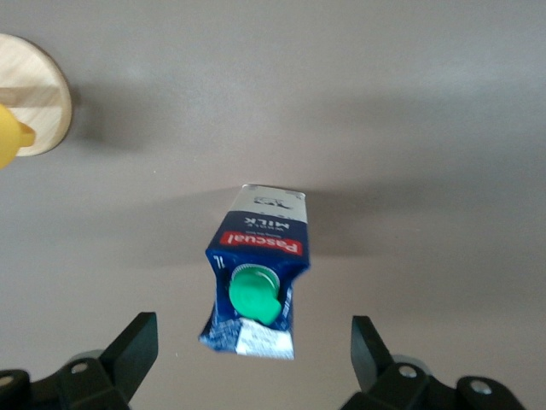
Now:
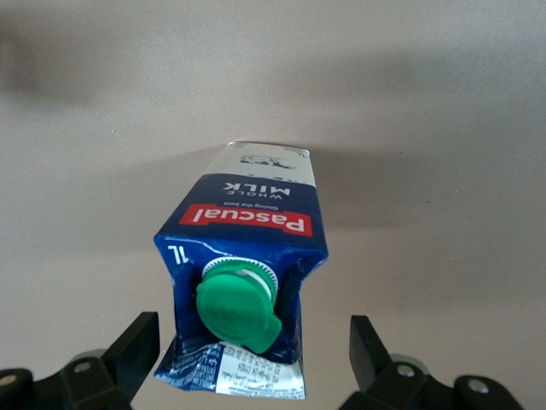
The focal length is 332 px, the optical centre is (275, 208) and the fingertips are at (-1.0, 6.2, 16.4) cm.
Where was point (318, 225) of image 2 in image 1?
[306, 248]
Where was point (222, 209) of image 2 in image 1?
[245, 235]
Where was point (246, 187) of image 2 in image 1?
[260, 221]
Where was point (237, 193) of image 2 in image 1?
[254, 225]
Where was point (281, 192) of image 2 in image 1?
[283, 226]
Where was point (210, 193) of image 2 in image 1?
[236, 224]
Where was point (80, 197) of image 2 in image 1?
[123, 221]
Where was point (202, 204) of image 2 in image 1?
[232, 231]
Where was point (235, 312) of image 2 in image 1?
[253, 298]
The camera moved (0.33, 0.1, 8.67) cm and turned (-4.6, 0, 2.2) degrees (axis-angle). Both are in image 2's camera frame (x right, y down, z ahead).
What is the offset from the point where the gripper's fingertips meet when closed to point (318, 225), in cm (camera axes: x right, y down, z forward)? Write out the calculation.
Same point in image 1: (306, 248)
Lens distortion: small
With the camera's turn undone = (306, 248) rotated by (4.6, 0, -2.2) degrees = (307, 220)
Shift in x = 307 - 318 = -11 px
Pixels from centre = 307 - 275 = 32 px
Depth = (focal length * move right - pixels from centre * move ahead) / shift = (332 * 0.33 - 32 * 8.67) / (-11) = (109.56 - 277.44) / (-11) = -167.88 / (-11) = 15.3 cm
Right of the camera = (x - centre x) * depth / focal length = (318 - 275) * 15.3 / 332 = 2.0 cm
Down from the camera = (y - centre y) * depth / focal length = (225 - 208) * 15.3 / 332 = 0.8 cm
Offset = (right, down, depth) - fingertips = (2.0, 0.8, 15.3) - (-1.0, 6.2, 16.4) = (3.0, -5.4, -1.1) cm
Is that point where the fingertips would close? no
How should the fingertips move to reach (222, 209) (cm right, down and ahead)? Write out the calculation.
Same point in image 1: (245, 235)
Lens distortion: small
With the camera's turn undone = (245, 235) rotated by (4.6, 0, -2.2) degrees = (246, 209)
Shift in x = 246 - 222 = 24 px
Pixels from centre = 246 - 275 = -29 px
Depth = (focal length * move right - pixels from centre * move ahead) / shift = (332 * 0.33 - (-29) * 8.67) / 24 = (109.56 - (-251.43)) / 24 = 360.99 / 24 = 15.0 cm
Right of the camera = (x - centre x) * depth / focal length = (222 - 275) * 15.0 / 332 = -2.4 cm
Down from the camera = (y - centre y) * depth / focal length = (209 - 208) * 15.0 / 332 = 0.0 cm
Offset = (right, down, depth) - fingertips = (-2.4, 0.0, 15.0) - (-1.0, 6.2, 16.4) = (-1.4, -6.2, -1.4) cm
Is that point where the fingertips would close? no
